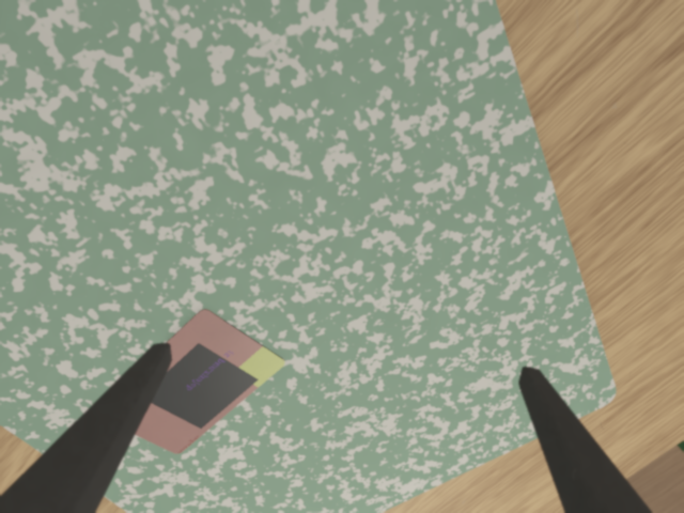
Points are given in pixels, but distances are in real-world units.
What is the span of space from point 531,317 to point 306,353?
0.123 m

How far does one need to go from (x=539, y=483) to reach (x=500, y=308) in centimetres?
17.1

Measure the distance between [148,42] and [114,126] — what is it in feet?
0.111

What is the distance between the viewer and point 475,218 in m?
0.248

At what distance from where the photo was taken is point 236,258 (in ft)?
0.778

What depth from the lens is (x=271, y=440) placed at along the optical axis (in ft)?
0.991

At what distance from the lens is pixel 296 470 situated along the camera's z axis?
0.319 meters

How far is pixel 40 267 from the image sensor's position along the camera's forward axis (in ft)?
0.732

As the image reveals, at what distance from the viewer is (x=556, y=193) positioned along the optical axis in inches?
9.87

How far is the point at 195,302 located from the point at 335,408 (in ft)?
0.342

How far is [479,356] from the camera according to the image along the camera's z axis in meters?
0.296

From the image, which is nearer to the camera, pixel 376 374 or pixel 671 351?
pixel 376 374

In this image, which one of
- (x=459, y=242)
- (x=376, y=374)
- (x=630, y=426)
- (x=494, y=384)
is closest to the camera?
(x=459, y=242)

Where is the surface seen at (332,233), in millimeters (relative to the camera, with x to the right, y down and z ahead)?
(-4, -10, 239)

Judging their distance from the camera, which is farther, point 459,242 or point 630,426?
point 630,426

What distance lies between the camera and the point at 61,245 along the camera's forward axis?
220 millimetres

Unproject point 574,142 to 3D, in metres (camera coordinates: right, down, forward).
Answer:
(0.104, -0.051, 0.238)

